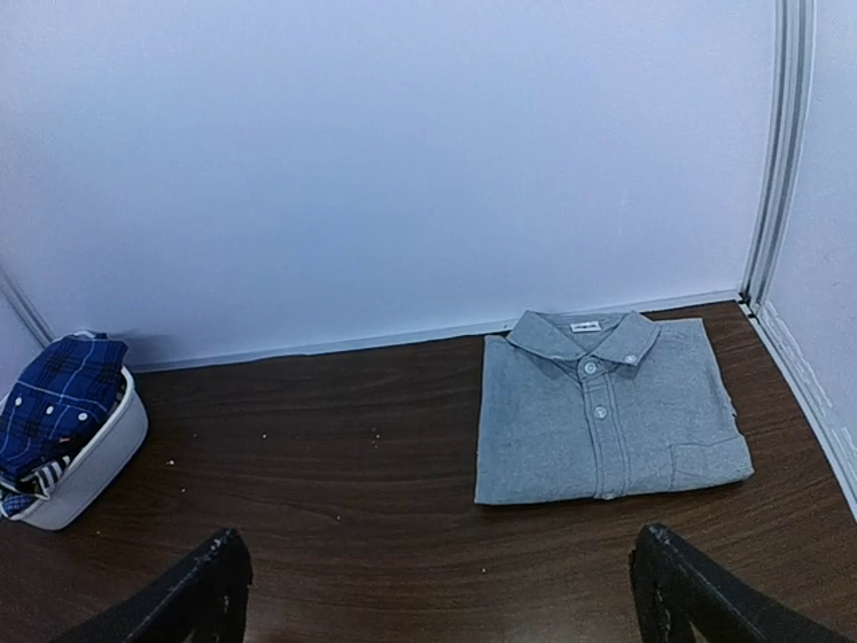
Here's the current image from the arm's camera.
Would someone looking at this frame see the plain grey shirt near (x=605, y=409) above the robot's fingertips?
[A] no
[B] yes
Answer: B
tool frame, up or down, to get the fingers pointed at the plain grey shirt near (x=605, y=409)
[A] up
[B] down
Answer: B
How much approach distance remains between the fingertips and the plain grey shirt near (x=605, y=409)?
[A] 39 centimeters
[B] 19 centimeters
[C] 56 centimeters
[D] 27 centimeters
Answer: D
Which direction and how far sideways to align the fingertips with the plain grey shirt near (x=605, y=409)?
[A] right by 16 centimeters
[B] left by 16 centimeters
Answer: A
